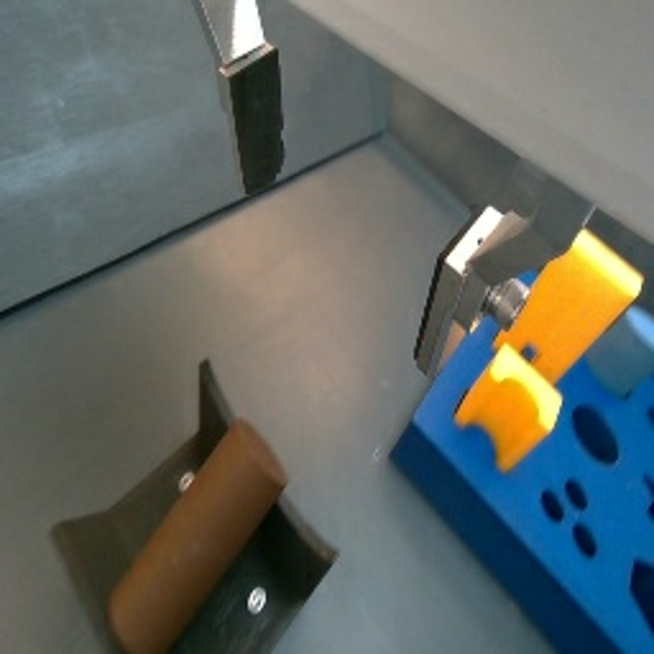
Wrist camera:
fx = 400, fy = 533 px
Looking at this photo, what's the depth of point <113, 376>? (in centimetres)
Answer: About 31.1 centimetres
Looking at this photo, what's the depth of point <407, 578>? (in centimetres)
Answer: About 29.3 centimetres
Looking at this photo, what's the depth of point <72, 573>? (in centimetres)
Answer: About 21.4 centimetres
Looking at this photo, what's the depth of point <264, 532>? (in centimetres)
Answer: About 27.1 centimetres
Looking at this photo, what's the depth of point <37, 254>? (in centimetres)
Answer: About 32.0 centimetres
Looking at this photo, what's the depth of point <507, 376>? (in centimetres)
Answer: About 27.4 centimetres
